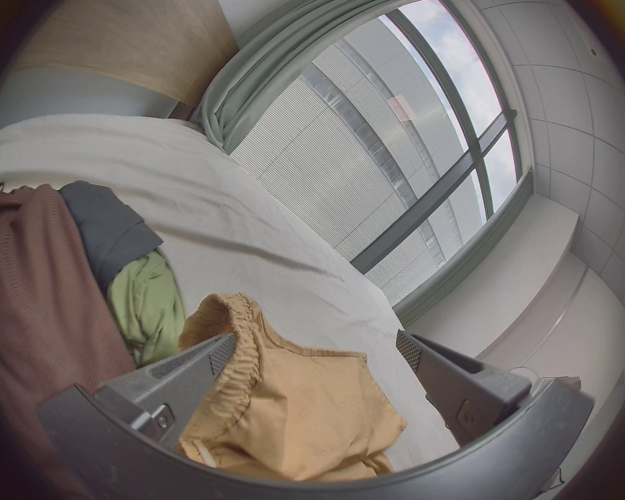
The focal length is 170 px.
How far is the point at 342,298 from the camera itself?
646mm

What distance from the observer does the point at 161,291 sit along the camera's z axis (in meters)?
0.140

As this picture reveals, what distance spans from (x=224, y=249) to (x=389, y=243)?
1.314m

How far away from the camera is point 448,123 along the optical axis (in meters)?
1.001

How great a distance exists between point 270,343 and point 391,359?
559 mm

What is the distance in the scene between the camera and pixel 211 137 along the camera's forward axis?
0.703m

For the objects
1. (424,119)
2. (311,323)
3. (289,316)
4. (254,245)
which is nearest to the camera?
(289,316)

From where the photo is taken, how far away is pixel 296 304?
1.272 ft

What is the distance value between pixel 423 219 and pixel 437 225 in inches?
9.31

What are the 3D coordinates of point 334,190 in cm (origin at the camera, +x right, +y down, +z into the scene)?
(15.2, -41.0, 115.2)

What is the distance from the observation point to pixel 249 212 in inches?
21.29

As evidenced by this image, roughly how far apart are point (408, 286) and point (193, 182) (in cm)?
190.9

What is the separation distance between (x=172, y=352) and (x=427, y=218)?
167.9 cm

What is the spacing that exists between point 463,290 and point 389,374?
1871mm

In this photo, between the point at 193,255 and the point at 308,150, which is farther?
the point at 308,150

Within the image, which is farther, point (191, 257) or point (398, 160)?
point (398, 160)

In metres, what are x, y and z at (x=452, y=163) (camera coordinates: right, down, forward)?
(1.256, -0.770, 1.198)

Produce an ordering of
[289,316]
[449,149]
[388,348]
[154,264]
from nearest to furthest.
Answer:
[154,264] → [289,316] → [388,348] → [449,149]

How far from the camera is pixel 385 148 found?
3.458 feet

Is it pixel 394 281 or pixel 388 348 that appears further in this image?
pixel 394 281

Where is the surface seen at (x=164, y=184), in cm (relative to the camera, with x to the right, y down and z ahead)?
(-31.0, -13.7, 28.1)

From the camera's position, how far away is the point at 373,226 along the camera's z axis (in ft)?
4.505

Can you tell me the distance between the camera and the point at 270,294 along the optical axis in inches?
13.54
